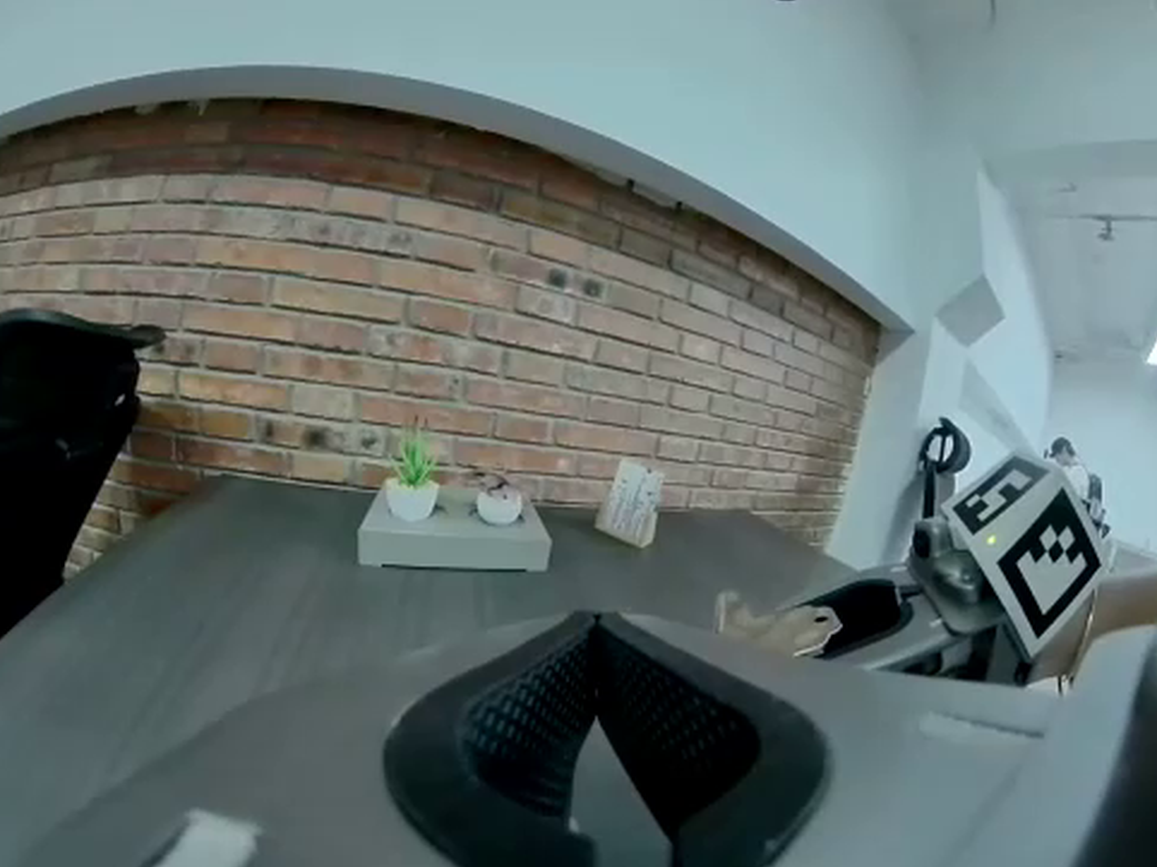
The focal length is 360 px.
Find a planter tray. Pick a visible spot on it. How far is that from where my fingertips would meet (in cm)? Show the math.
Where the fingertips would meet: at (619, 612), depth ≈ 11.0 cm
Planter tray: at (452, 539), depth ≈ 42.4 cm
Ahead = object depth - fingertip depth = 42.4 - 11.0 = 31.4 cm
Right of the fingertips ≈ -18.3 cm
Down from the fingertips ≈ 6.2 cm
Distance = sqrt(ahead^2 + right^2 + down^2) = sqrt(31.4^2 + (-18.3)^2 + 6.2^2) = 36.9 cm
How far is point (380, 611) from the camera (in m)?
0.322
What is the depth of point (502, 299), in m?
0.612
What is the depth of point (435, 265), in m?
0.557
